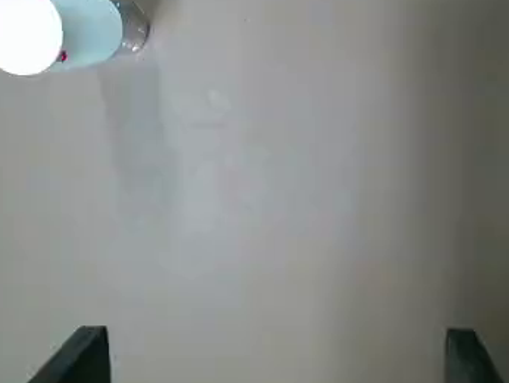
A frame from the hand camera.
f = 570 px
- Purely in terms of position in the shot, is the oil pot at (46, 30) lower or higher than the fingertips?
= higher
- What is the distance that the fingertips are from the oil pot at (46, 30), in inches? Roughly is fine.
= 12
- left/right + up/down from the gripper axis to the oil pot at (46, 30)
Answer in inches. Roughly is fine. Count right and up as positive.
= [-7, 4]
